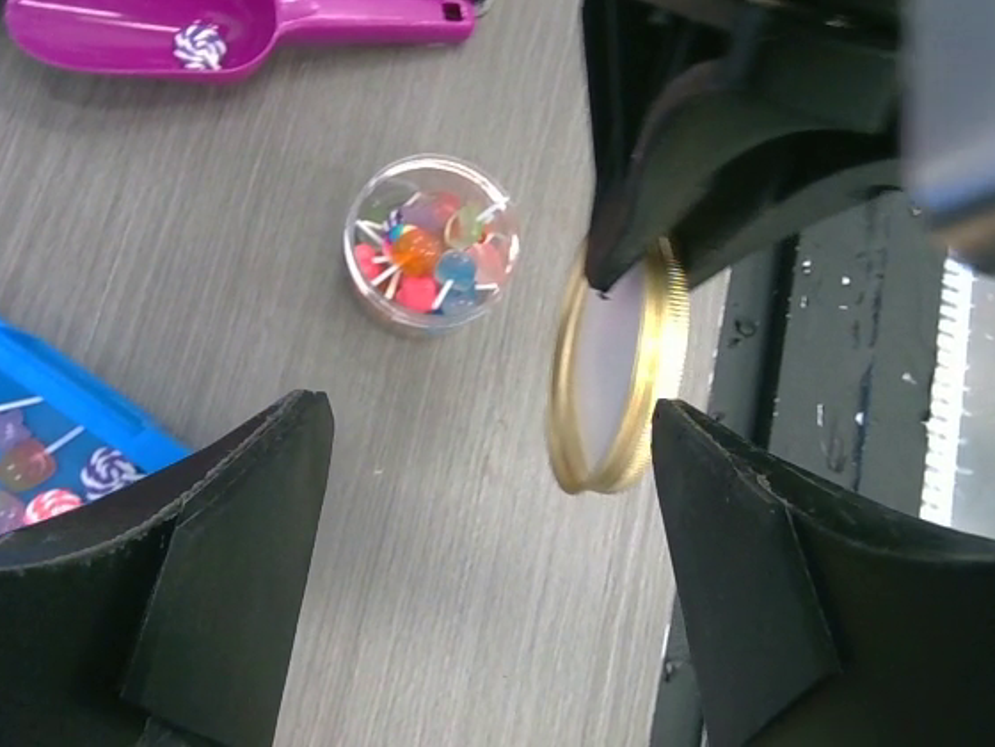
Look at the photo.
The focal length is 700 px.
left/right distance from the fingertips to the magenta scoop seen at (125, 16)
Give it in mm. Roughly 186mm to the left for the magenta scoop seen at (125, 16).
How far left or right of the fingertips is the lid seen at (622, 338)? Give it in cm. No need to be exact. Roughly 3cm to the right.
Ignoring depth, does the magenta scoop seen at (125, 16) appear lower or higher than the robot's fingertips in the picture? In the picture, the magenta scoop seen at (125, 16) appears higher than the robot's fingertips.
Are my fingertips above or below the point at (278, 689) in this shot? In the shot, the fingertips are above the point at (278, 689).
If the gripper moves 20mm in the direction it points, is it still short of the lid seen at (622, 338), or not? Yes.
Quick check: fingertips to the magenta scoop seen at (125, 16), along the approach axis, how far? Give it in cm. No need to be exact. Around 26cm forward.
